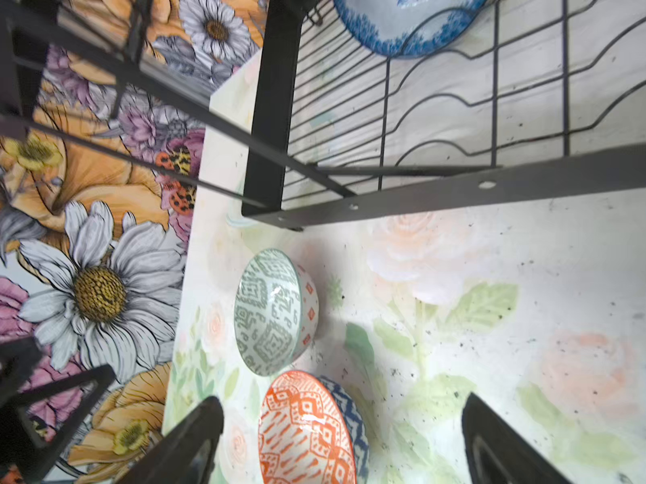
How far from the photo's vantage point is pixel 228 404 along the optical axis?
1.310 feet

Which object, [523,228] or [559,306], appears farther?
[523,228]

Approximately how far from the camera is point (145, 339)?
60.6 centimetres

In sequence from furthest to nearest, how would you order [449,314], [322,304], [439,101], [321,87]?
[321,87]
[322,304]
[439,101]
[449,314]

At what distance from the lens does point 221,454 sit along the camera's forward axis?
391mm

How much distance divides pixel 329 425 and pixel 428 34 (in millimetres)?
338

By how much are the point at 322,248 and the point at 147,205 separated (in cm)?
49.8

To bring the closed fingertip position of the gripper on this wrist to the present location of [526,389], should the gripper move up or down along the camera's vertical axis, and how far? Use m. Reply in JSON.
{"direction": "down", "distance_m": 0.032}

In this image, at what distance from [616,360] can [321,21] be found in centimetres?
44.6

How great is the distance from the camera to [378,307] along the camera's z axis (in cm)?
24.5

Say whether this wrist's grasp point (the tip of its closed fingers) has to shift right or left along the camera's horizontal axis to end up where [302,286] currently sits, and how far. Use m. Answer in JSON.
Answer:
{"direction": "left", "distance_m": 0.023}

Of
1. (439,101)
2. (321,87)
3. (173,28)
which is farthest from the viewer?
(173,28)

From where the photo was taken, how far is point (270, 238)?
1.291 ft

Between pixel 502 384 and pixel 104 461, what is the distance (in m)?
0.741

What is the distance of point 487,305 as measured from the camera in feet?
0.600

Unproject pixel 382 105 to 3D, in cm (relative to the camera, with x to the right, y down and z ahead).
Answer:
(6.2, -13.0, 28.0)

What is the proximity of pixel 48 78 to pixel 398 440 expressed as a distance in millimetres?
763

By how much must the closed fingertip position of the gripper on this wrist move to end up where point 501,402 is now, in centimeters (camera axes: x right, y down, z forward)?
(11.3, 4.4, 7.5)

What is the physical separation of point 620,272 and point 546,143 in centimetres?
8.5

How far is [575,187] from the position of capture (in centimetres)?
14.1

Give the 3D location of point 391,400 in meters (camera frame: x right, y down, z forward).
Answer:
(0.058, 0.126, 0.221)

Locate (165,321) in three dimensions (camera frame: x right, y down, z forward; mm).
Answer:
(-354, 170, 633)

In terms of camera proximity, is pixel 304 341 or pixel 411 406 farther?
pixel 304 341

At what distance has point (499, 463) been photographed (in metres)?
0.064

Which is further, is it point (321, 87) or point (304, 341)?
point (321, 87)

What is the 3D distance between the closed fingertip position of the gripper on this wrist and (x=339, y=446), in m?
0.193

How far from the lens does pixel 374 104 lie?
0.284 meters
